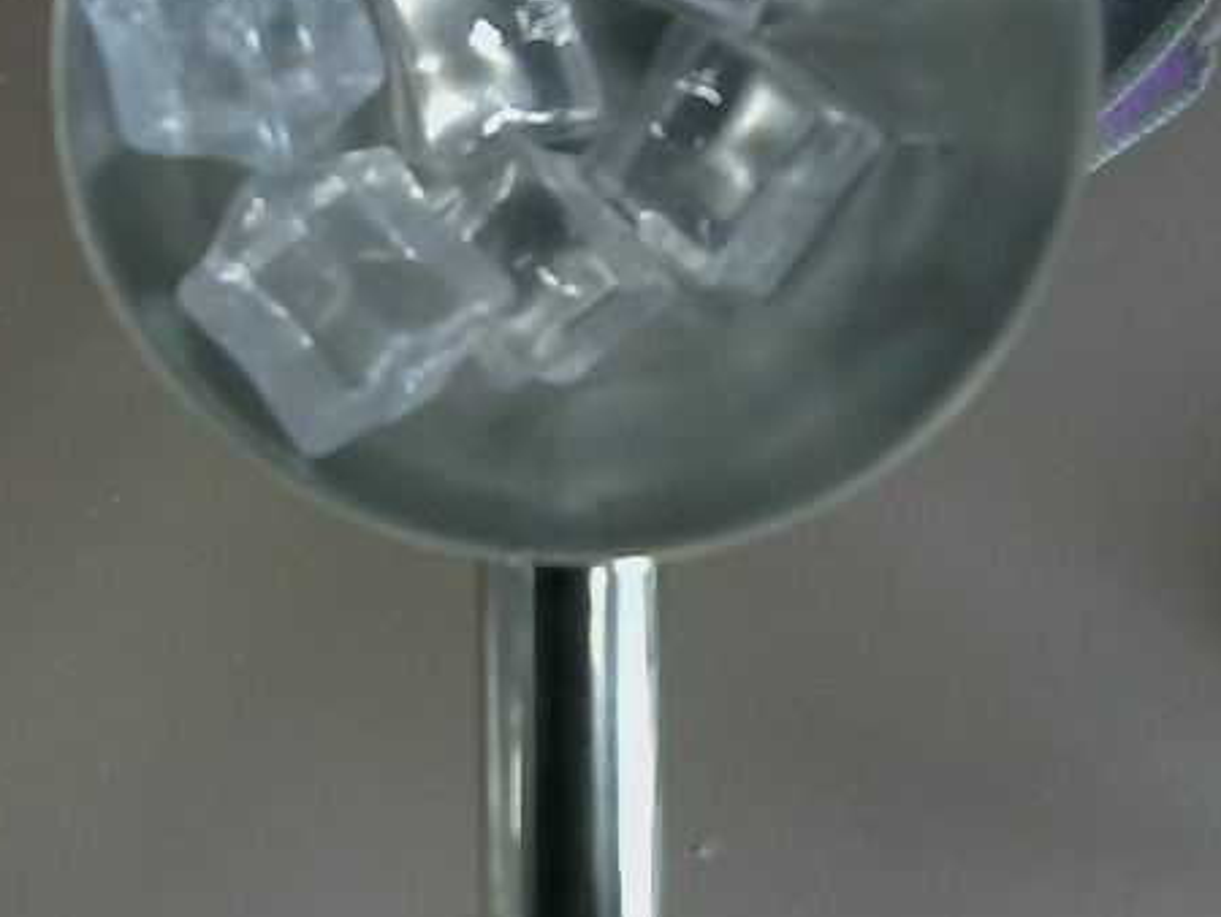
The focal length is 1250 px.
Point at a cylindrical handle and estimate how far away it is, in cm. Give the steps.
Location: (568, 633)
Edge pixels: (487, 769), (657, 769)
Span in the image = 657 - 487 = 170 px
Real span ~ 1.6 cm
Depth = focal length * real span / span in the image = 1250 * 1.6 / 170 = 11.8 cm
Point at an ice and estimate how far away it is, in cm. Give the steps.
Location: (332, 286)
Edge pixels: (252, 179), (430, 397)
Span in the image = sqrt((430 - 252)**2 + (397 - 179)**2) = 281 px
Real span ~ 3.5 cm
Depth = focal length * real span / span in the image = 1250 * 3.5 / 281 = 15.6 cm
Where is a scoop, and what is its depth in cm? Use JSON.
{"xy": [755, 408], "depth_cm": 19.1}
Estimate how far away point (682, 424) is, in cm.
17.7
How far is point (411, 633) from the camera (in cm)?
36.4
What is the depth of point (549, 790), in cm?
11.7
